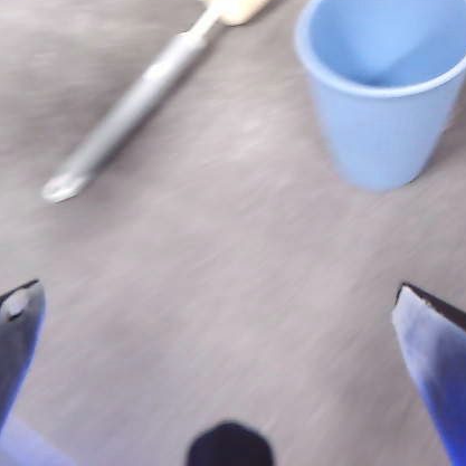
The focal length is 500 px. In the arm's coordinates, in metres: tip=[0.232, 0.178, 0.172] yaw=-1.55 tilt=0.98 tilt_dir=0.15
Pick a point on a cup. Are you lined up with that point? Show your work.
Cup: at (390, 36)
Going straight down, the gripper lands at: (277, 416)
Offset right in the image ≈ 0.079 m
Offset up in the image ≈ 0.170 m
Image right, in the arm's axes = (cos(yaw), sin(yaw)) = (cos(-1.55), sin(-1.55)) = (0.021, -1.000)
Image up, in the arm's axes = (-sin(yaw), cos(yaw)) = (1.000, 0.021)
Move = offset right × image right + offset up × image up = 0.079 × (0.021, -1.000) + 0.170 × (1.000, 0.021) = (0.172, -0.075) m
Goal = tip + move = (0.232, 0.178) + (0.172, -0.075) = (0.404, 0.103) m
Length of the move = √(0.172² + (-0.075)²) = 0.188 m
Lined up (within 0.02 m)? 0.188 ≥ 0.02, so no
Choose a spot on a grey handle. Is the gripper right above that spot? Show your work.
Grey handle: at (160, 77)
Going straight down, the gripper lands at: (277, 416)
Offset right in the image ≈ -0.072 m
Offset up in the image ≈ 0.233 m
Image right, in the arm's axes = (cos(yaw), sin(yaw)) = (cos(-1.55), sin(-1.55)) = (0.021, -1.000)
Image up, in the arm's axes = (-sin(yaw), cos(yaw)) = (1.000, 0.021)
Move = offset right × image right + offset up × image up = -0.072 × (0.021, -1.000) + 0.233 × (1.000, 0.021) = (0.231, 0.077) m
Goal = tip + move = (0.232, 0.178) + (0.231, 0.077) = (0.463, 0.255) m
Length of the move = √(0.231² + 0.077²) = 0.243 m
Lined up (within 0.02 m)? 0.243 ≥ 0.02, so no
